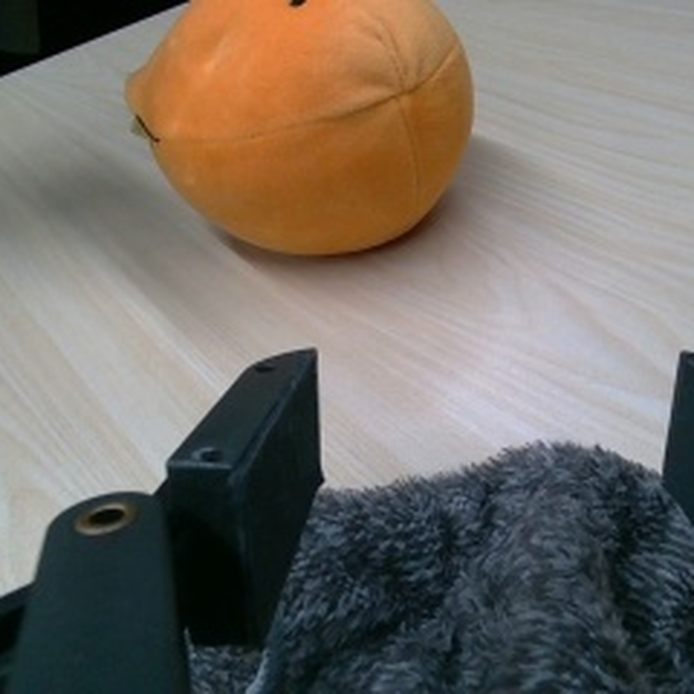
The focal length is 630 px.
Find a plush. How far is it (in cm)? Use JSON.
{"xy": [299, 96], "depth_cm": 20.8}
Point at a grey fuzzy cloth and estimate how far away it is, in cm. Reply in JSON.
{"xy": [516, 573], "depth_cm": 12.1}
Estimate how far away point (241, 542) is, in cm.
6.6
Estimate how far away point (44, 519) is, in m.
0.200
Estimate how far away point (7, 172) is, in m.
0.385
